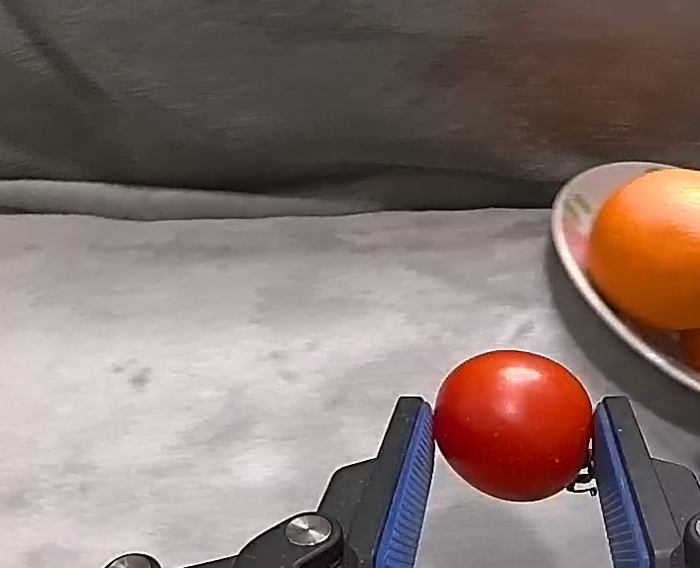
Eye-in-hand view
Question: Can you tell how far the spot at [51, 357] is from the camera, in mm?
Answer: I'd say 214mm.

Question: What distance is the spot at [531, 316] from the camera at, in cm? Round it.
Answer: It's roughly 26cm from the lens.

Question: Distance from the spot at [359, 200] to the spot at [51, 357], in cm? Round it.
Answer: Best guess: 17cm.

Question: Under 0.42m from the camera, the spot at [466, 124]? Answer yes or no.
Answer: Yes.

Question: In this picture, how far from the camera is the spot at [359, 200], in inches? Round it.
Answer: 12in or so.

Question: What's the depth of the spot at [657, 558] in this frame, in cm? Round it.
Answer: The camera is 7cm from the spot at [657, 558].

